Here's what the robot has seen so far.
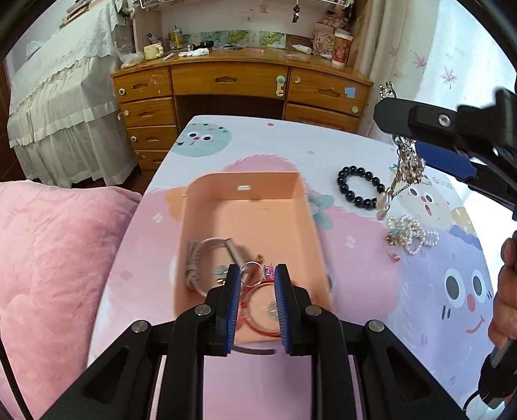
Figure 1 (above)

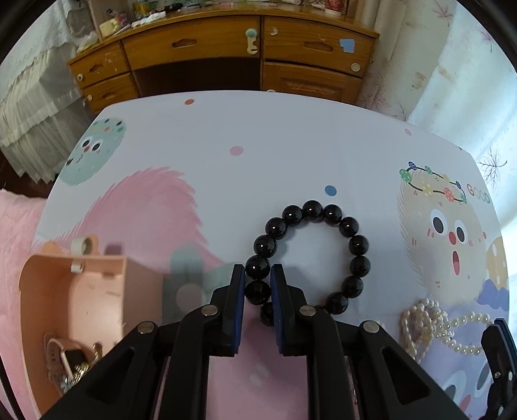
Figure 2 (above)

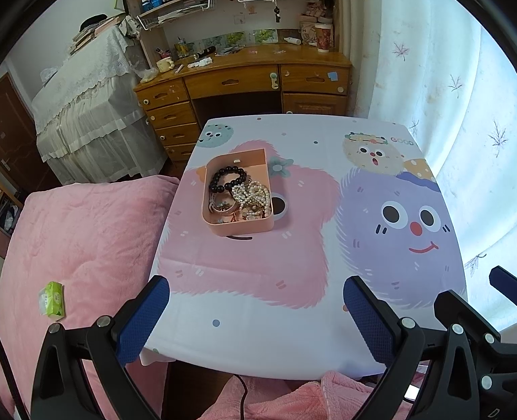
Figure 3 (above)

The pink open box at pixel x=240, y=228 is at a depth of 14.5in.
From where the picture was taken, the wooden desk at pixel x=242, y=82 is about 35.3in away.
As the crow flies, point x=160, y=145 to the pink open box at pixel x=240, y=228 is 52.6in.
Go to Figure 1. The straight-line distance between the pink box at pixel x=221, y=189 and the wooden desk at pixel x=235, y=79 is 27.0in.
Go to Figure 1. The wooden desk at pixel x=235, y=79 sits 28.1in from the camera.
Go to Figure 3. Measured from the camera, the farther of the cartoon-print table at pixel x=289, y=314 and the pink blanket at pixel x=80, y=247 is the pink blanket.
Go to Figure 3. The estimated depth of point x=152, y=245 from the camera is 24.1in.
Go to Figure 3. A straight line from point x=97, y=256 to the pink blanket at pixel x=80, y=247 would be 5.3in long.
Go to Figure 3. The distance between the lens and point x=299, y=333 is 10.9in.
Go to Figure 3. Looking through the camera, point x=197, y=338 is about 11.3in away.
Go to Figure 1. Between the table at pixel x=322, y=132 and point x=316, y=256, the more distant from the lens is the table at pixel x=322, y=132.
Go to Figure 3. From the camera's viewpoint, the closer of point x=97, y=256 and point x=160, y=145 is point x=97, y=256.
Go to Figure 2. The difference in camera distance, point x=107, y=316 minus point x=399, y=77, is -9.0in.
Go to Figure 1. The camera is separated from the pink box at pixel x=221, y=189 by 10.0in.
